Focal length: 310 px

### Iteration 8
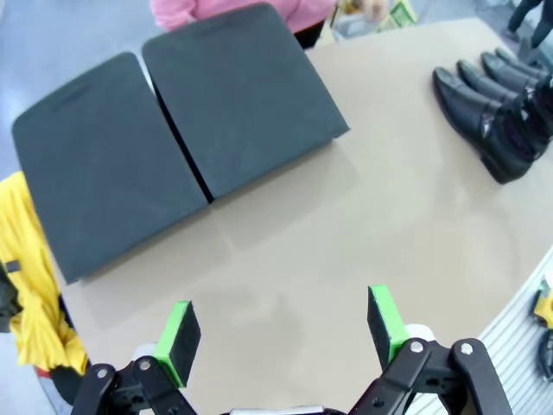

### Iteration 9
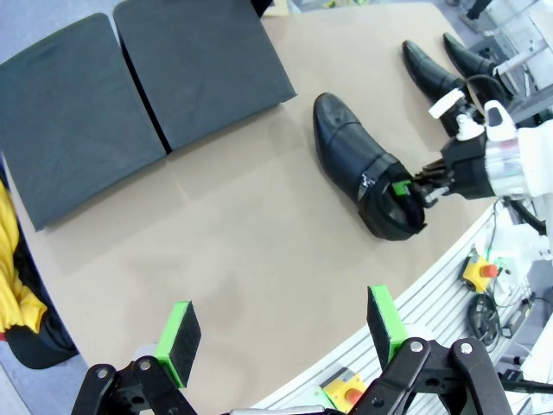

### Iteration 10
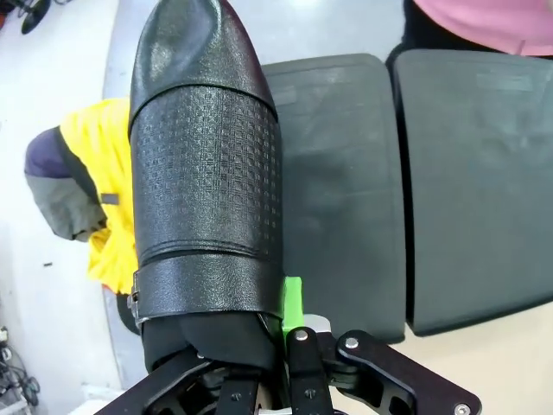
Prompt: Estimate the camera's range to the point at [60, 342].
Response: Measured from the camera, the point at [60, 342] is 1447 millimetres away.

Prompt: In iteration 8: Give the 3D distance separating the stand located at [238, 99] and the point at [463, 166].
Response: The distance separating the stand located at [238, 99] and the point at [463, 166] is roughly 415 millimetres.

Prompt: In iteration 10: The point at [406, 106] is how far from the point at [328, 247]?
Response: Measured point to point, the point at [328, 247] and the point at [406, 106] are 132 millimetres apart.

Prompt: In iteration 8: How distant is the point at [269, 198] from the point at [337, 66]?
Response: Taking depth into account, the point at [337, 66] and the point at [269, 198] are 296 millimetres apart.

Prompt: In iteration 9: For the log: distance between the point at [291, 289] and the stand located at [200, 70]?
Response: The vector from the point at [291, 289] to the stand located at [200, 70] has a length of 357 millimetres.

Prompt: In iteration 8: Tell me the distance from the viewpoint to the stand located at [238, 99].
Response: The image puts the stand located at [238, 99] at a depth of 395 millimetres.

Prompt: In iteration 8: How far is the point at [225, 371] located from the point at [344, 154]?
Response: Measured point to point, the point at [225, 371] and the point at [344, 154] are 364 millimetres apart.

